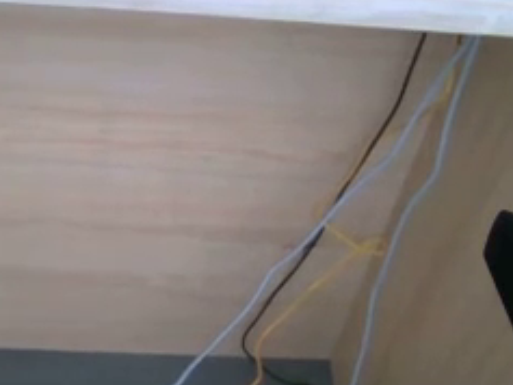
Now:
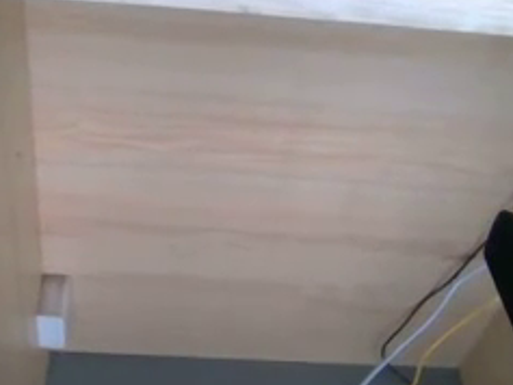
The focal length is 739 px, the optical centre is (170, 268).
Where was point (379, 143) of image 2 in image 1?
[187, 131]
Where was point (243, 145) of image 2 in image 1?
[52, 135]
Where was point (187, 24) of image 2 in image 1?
out of view
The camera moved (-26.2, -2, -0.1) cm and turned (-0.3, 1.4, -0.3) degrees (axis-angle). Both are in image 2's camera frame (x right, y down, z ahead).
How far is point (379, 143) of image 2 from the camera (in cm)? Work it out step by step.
Match in image 1: (187, 131)
Lens distortion: small
Without the rotation = (187, 131) rotated by (0.3, -1.4, 0.3) degrees = (170, 127)
Shift in x = 170 - 379 = -209 px
Pixels from centre = 170 - 170 = 0 px
Depth = (focal length * move right - pixels from centre * move ahead) / shift = (739 * (-26.2) - 0 * (-0.1)) / (-209) = (-19361.8 - 0) / (-209) = -19361.8 / (-209) = 92.6 cm
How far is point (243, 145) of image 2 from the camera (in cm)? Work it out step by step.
Match in image 1: (52, 135)
Lens distortion: small
Without the rotation = (52, 135) rotated by (0.3, -1.4, 0.3) degrees = (34, 130)
Shift in x = 34 - 243 = -209 px
Pixels from centre = 34 - 170 = -136 px
Depth = (focal length * move right - pixels from centre * move ahead) / shift = (739 * (-26.2) - (-136) * (-0.1)) / (-209) = (-19361.8 - 13.6) / (-209) = -19375.4 / (-209) = 92.7 cm
